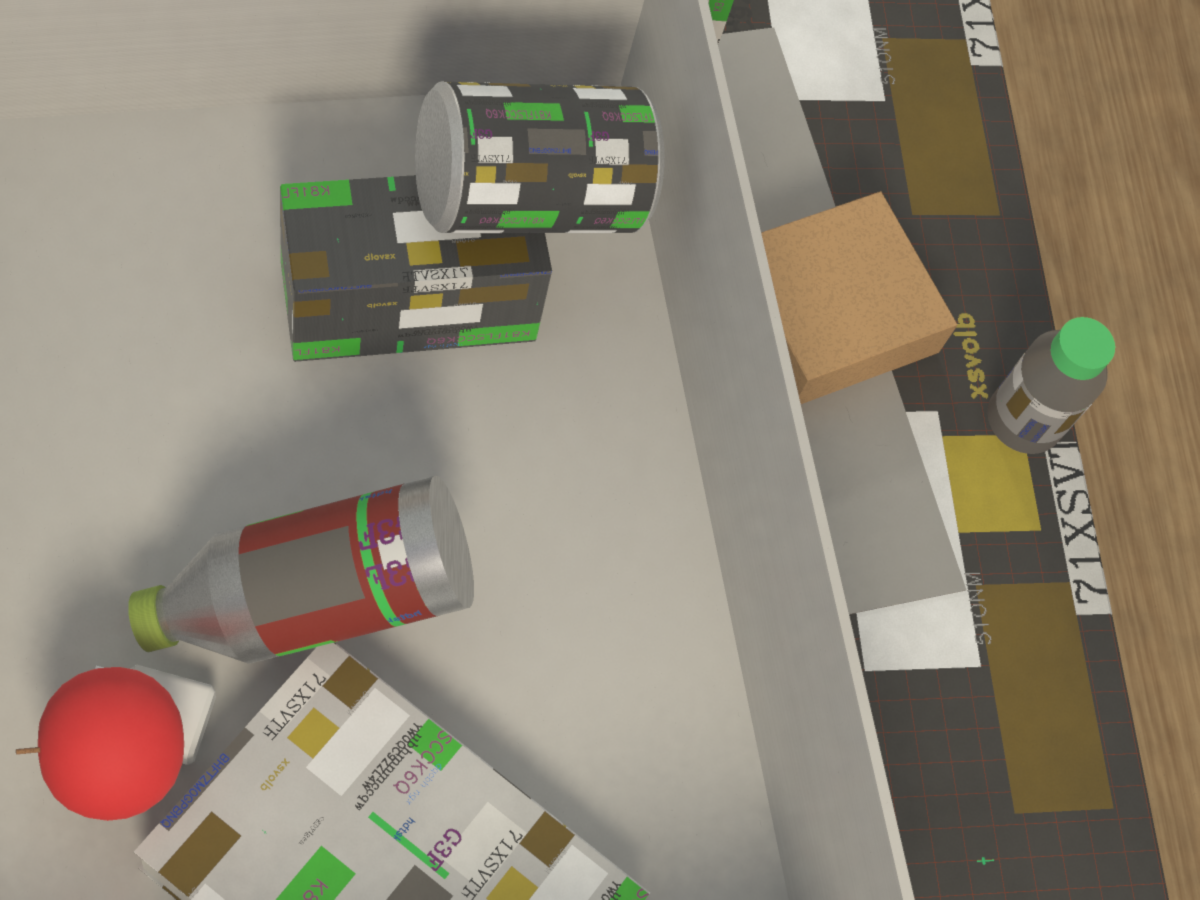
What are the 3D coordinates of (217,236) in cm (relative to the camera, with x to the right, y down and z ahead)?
(-20.7, -11.6, 106.0)

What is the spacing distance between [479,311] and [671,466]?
0.132m

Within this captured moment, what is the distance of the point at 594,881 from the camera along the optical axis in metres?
0.913

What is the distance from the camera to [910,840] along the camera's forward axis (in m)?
0.986

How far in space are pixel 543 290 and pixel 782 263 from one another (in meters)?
0.142

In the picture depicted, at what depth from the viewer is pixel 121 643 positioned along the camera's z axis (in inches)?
37.83

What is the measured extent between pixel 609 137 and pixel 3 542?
1.184 ft

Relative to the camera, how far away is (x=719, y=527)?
102.0 centimetres

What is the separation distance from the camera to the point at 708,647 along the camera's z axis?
3.303 ft

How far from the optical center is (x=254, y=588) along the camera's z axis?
2.949 feet

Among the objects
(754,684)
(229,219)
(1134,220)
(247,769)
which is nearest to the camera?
(247,769)

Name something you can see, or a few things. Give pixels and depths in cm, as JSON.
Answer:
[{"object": "box", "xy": [400, 274], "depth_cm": 98.3}]

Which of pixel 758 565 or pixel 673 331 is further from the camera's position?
pixel 673 331

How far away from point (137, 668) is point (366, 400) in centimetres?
18.9

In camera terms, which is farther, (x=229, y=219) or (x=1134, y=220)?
(x=1134, y=220)

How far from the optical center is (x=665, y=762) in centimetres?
97.8

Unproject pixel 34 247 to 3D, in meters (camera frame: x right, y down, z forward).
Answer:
(-0.300, -0.108, 1.041)

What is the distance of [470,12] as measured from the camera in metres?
1.053
